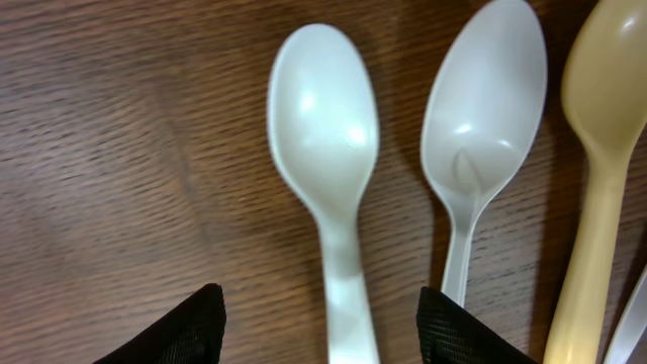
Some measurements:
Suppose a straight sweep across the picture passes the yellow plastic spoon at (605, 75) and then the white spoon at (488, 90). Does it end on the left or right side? left
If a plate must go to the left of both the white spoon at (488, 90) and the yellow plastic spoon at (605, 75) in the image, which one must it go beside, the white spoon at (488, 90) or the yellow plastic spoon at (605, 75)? the white spoon
